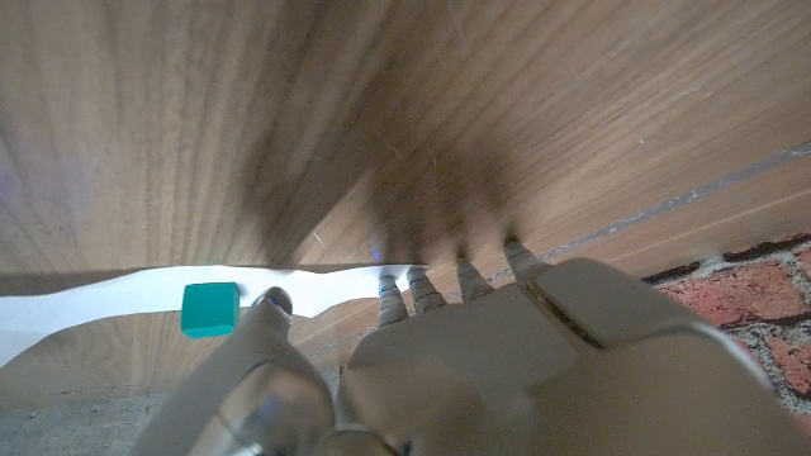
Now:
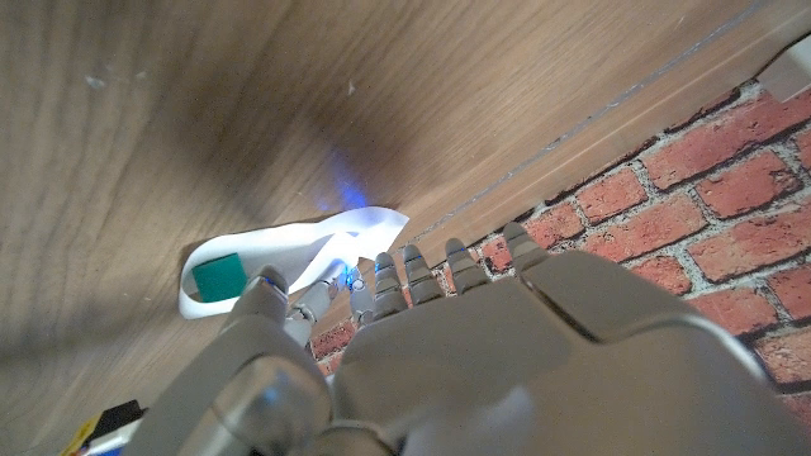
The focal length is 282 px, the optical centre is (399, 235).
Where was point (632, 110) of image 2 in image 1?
out of view
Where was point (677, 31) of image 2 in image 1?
out of view
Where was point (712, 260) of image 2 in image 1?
out of view
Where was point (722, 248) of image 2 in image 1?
out of view
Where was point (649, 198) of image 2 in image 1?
out of view
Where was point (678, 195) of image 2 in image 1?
out of view
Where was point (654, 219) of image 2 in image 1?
out of view
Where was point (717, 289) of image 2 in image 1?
out of view
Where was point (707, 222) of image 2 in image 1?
out of view
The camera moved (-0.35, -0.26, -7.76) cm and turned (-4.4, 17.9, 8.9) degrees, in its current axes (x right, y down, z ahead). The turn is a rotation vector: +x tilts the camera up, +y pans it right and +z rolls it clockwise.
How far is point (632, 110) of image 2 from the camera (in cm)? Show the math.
Same point in image 1: out of view, so can't triangulate
Depth by eye ≈ 28.4 cm
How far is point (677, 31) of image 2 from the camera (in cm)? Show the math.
Same point in image 1: out of view, so can't triangulate
Depth by eye ≈ 18.5 cm
